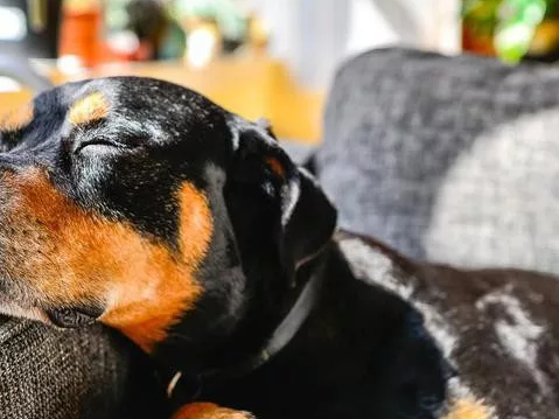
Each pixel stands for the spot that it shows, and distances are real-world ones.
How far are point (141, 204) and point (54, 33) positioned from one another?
209 cm

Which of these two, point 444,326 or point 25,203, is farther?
point 444,326

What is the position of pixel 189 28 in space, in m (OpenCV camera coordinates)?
(-0.38, -0.77, 4.15)

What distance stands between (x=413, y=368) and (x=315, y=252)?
22 centimetres

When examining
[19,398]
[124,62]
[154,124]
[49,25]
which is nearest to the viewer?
[19,398]

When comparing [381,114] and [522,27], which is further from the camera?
[522,27]

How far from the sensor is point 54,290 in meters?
1.15

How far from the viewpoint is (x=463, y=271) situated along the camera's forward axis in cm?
170

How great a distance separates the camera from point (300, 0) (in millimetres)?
5054

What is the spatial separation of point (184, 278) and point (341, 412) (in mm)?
283

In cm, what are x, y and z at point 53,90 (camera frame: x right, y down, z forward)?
(-34, -18, 143)

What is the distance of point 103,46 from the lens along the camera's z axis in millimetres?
3673

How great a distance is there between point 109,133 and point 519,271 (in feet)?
2.80

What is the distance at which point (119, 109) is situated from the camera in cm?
131

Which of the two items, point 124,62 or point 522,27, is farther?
point 522,27

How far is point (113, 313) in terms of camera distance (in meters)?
1.27

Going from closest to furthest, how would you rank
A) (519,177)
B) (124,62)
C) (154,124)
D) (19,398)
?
(19,398), (154,124), (519,177), (124,62)

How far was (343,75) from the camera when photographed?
2.27m

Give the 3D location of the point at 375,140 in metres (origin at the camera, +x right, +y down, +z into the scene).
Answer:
(0.20, -0.14, 2.05)

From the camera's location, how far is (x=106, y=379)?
52.1 inches

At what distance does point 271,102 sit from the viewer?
4686 mm

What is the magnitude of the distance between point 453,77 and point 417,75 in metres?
0.08

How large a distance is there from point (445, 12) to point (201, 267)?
4.21 metres
